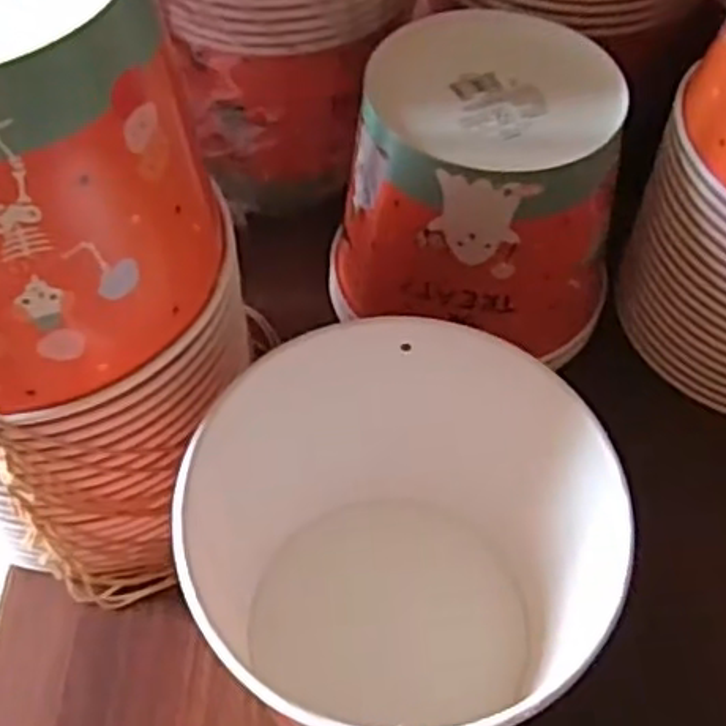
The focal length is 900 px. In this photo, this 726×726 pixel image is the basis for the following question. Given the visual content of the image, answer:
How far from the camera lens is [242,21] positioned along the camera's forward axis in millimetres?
462

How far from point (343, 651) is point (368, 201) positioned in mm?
225

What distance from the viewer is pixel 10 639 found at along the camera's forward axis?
0.425 m

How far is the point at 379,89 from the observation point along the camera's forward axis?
44.9 centimetres

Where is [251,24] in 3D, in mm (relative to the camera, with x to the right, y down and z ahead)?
(-58, -176, 464)

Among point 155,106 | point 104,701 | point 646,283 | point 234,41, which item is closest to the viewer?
point 155,106

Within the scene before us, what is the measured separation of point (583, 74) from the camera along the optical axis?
461 millimetres

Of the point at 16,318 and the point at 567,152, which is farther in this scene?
the point at 567,152

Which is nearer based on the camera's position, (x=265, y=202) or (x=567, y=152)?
(x=567, y=152)

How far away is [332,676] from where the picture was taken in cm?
43.0

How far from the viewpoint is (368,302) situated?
1.711 feet

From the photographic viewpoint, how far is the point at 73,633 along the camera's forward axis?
1.421 ft

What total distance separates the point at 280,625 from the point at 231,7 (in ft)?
1.010

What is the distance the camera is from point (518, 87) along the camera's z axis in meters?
0.462

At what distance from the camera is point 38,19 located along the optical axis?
272 millimetres

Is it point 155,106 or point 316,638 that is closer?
point 155,106

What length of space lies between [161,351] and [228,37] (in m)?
0.204

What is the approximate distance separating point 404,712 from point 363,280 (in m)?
0.231

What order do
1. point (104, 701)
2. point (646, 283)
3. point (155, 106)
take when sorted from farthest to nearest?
point (646, 283) → point (104, 701) → point (155, 106)

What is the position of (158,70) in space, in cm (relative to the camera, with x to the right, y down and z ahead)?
(-6.9, -9.9, 30.2)

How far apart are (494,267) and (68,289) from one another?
223 millimetres

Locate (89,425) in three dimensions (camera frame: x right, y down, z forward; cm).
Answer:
(-10.6, 2.4, 35.0)

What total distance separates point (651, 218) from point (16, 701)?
0.411 metres
